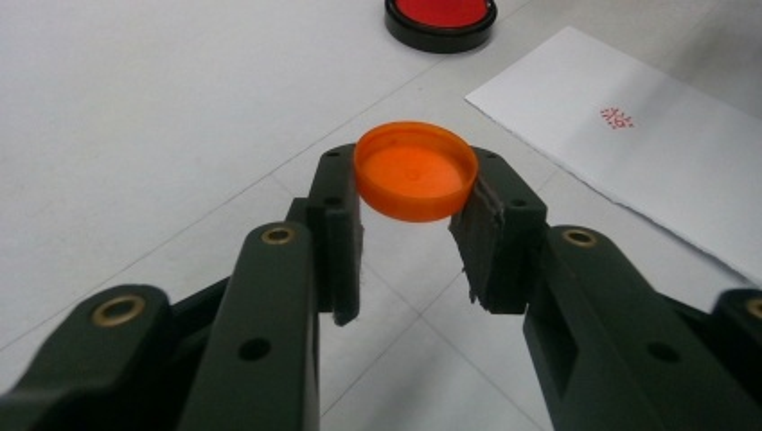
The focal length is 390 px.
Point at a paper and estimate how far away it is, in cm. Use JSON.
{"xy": [651, 140], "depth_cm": 19.7}
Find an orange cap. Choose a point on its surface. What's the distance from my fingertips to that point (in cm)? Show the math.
Where the fingertips would meet: pixel (398, 198), depth ≈ 10.8 cm
Orange cap: pixel (416, 166), depth ≈ 8.1 cm
Forward = object depth - fingertip depth = 8.1 - 10.8 = -2.7 cm
Right of the fingertips ≈ 0.3 cm
Down from the fingertips ≈ -0.6 cm
Straight-line distance = √(forward² + right² + down²) = √((-2.7)² + 0.3² + (-0.6)²) = 2.8 cm
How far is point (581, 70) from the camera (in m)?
0.227
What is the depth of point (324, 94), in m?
0.208
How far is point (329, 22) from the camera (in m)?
0.245
